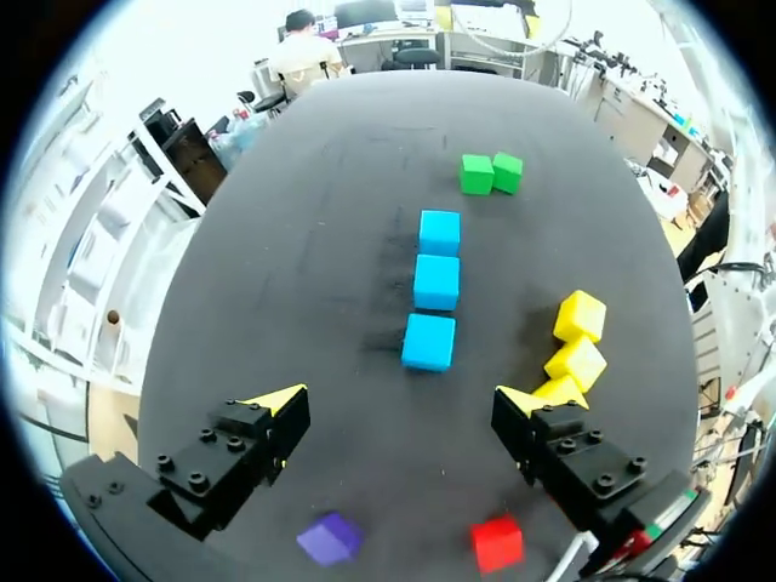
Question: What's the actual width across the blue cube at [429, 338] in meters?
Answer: 0.031 m

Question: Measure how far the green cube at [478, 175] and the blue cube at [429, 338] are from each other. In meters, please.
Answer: 0.170 m

